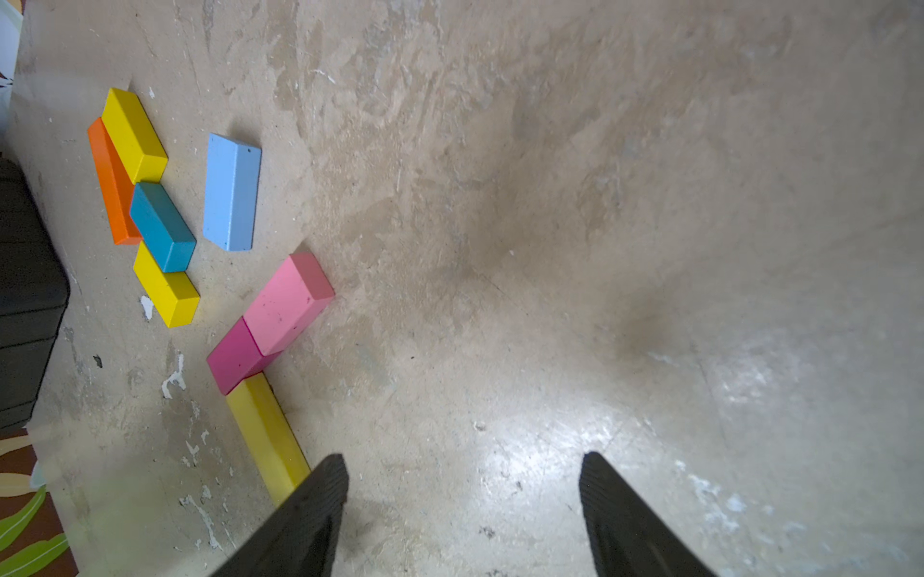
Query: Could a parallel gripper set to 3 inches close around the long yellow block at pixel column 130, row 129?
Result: yes
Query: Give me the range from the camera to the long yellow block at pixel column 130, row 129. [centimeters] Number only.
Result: 23.2
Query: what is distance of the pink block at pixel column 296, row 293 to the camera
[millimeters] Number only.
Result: 175
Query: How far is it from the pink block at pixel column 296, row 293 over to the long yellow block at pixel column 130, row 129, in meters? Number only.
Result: 0.192
